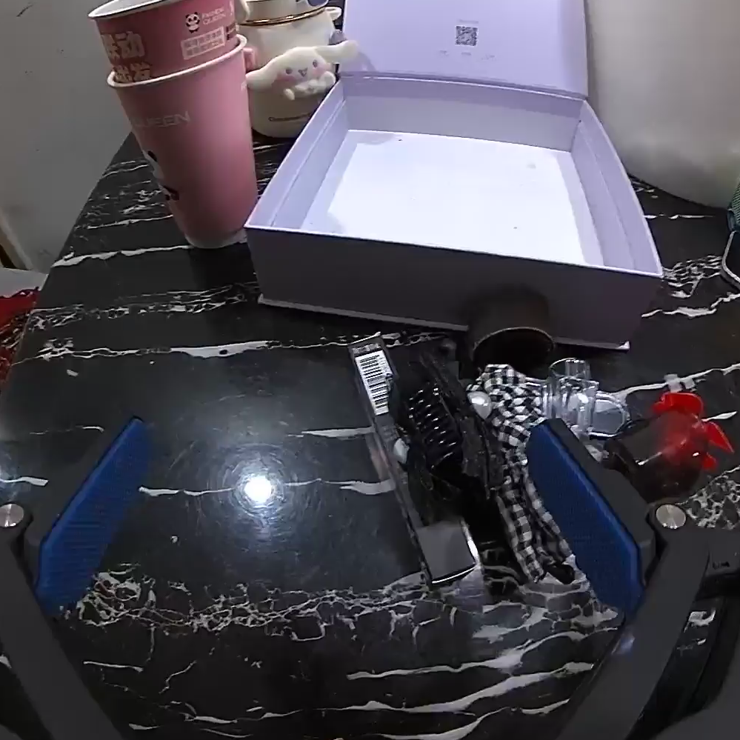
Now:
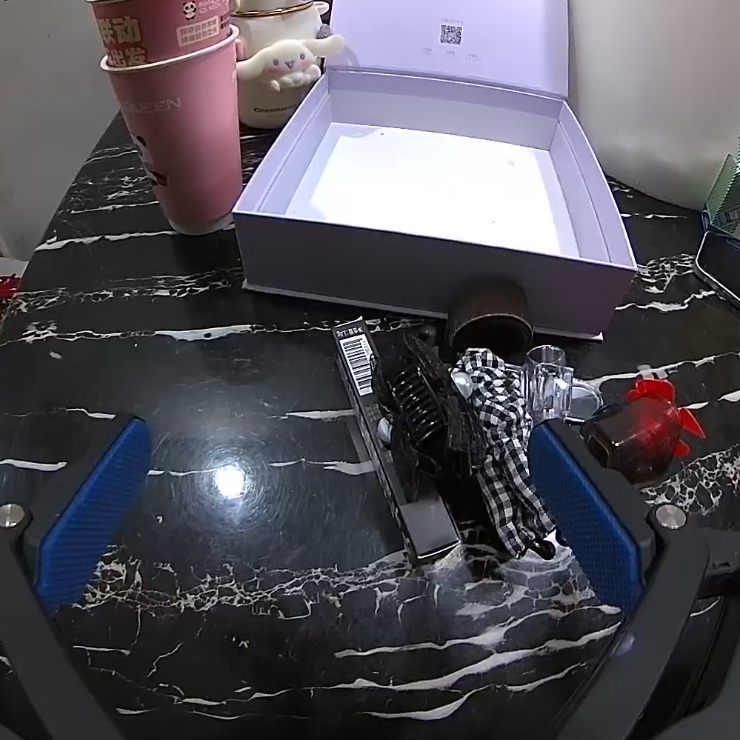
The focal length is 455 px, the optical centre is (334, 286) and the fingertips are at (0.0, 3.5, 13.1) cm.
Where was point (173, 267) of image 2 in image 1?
[191, 281]
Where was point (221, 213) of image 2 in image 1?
[237, 226]
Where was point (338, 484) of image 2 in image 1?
[354, 504]
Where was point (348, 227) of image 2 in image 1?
[363, 240]
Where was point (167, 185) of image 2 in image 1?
[180, 200]
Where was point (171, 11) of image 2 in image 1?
[174, 24]
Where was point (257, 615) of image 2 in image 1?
[270, 636]
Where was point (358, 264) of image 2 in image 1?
[374, 277]
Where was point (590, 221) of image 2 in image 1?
[613, 224]
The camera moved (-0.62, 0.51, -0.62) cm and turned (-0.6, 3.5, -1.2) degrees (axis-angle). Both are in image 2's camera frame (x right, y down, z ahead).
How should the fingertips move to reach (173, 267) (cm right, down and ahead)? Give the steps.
Same point in image 1: (191, 281)
Lens distortion: too large to triangulate
Depth by eye ≈ 29.3 cm
Right of the camera ≈ -10.8 cm
Down from the camera ≈ -1.3 cm
Offset = (right, down, depth) - fingertips = (-10.8, -1.3, 29.3) - (0.0, 3.5, 13.1) = (-10.8, -4.8, 16.2) cm
Would closing now pinch that exact spot? no
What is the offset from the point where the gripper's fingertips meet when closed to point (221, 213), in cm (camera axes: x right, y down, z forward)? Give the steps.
Same point in image 1: (237, 226)
Lens distortion: small
Corrected for the turn = (237, 226) rotated by (0.6, -3.5, 1.2) degrees = (209, 218)
Disparity in x = 209 - 221 = -12 px
Pixels from centre = 209 - 334 = -125 px
Depth = (focal length * move right - pixels from centre * move ahead) / disparity = (455 * (-0.62) - (-125) * (-0.62)) / (-12) = (-282.1 - 77.5) / (-12) = -359.6 / (-12) = 30.0 cm
Right of the camera ≈ -7.6 cm
Down from the camera ≈ -4.9 cm
Offset = (right, down, depth) - fingertips = (-7.6, -4.9, 30.0) - (0.0, 3.5, 13.1) = (-7.6, -8.4, 16.9) cm
Would closing now pinch that exact spot? no
